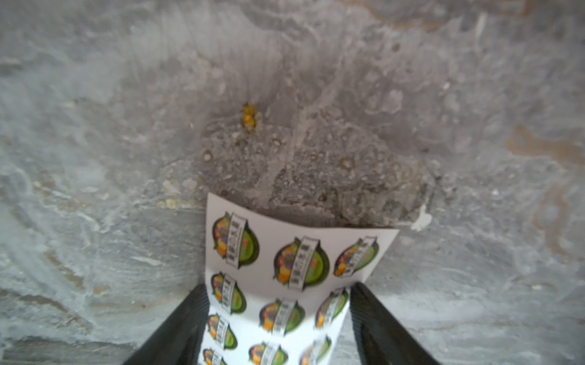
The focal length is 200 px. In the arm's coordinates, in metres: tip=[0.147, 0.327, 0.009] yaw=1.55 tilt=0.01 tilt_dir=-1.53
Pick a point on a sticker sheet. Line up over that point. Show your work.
Sticker sheet: pixel (297, 253)
Where the gripper would land: (282, 296)
Error right in the image ~ 0.005 m
Error up in the image ~ 0.033 m
Image right, in the arm's axes = (cos(yaw), sin(yaw)) = (cos(1.55), sin(1.55)) = (0.021, 1.000)
Image up, in the arm's axes = (-sin(yaw), cos(yaw)) = (-1.000, 0.021)
Move = error right * image right + error up * image up = 0.005 * (0.021, 1.000) + 0.033 * (-1.000, 0.021) = (-0.033, 0.006) m
Goal = tip + move = (0.147, 0.327) + (-0.033, 0.006) = (0.114, 0.333) m
Length of the move = sqrt((-0.033)**2 + 0.006**2) = 0.034 m
Lined up before moving (within 0.02 m)? 0.034 >= 0.02, so no
